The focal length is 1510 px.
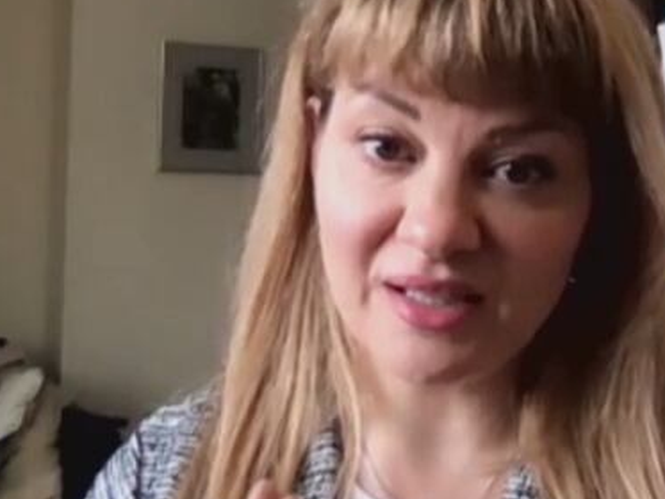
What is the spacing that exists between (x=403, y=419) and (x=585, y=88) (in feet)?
0.89

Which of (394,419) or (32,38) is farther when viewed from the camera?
(32,38)

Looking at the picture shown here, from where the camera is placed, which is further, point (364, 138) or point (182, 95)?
point (182, 95)

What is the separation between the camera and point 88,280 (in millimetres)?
3795

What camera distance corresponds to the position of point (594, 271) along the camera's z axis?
1.06 meters

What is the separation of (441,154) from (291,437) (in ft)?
0.89

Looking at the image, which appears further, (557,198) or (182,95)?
(182,95)

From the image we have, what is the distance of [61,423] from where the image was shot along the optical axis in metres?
3.36

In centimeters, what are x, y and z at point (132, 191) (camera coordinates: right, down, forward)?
(-51, -15, 383)

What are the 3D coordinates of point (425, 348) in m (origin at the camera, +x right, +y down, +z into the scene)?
(0.06, 0.06, 0.96)

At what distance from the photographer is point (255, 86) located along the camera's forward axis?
3948 mm

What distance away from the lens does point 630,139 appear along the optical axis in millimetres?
991

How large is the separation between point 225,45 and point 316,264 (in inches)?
112

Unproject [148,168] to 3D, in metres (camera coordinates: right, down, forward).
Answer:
(-0.47, -0.21, 3.85)

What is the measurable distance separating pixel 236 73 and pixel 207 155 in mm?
225

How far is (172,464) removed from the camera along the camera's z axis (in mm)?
1093

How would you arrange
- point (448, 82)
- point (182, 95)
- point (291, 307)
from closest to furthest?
point (448, 82) → point (291, 307) → point (182, 95)

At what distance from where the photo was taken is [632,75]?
97 cm

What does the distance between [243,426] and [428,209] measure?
0.27 meters

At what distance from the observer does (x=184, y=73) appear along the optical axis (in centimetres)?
387

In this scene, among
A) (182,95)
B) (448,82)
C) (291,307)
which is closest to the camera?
(448,82)

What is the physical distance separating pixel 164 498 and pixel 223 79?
9.58ft

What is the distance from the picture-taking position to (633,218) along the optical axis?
1.03 meters
